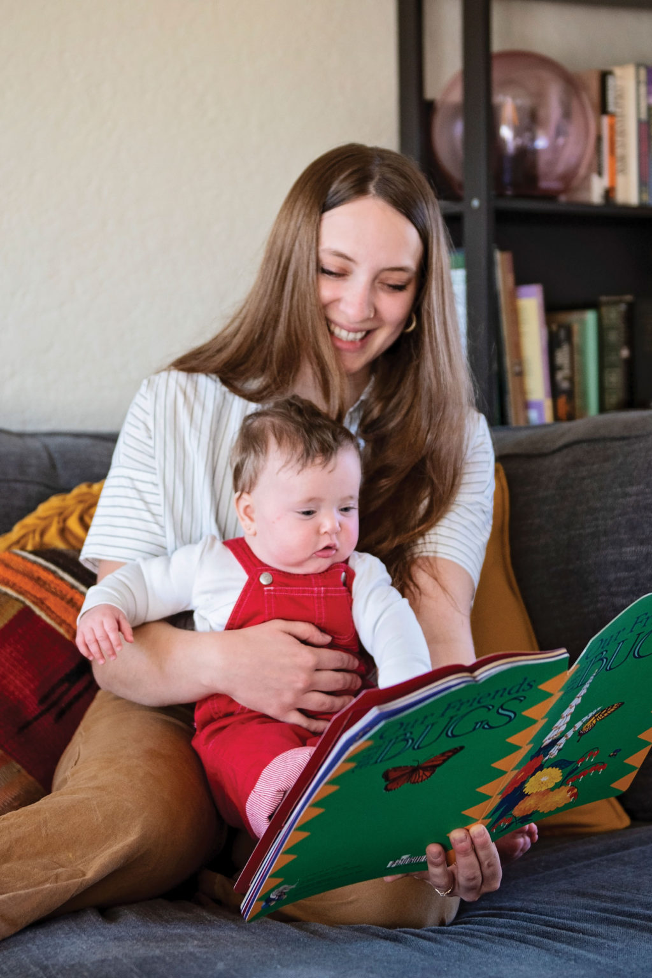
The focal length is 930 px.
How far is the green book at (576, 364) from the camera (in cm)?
224.0
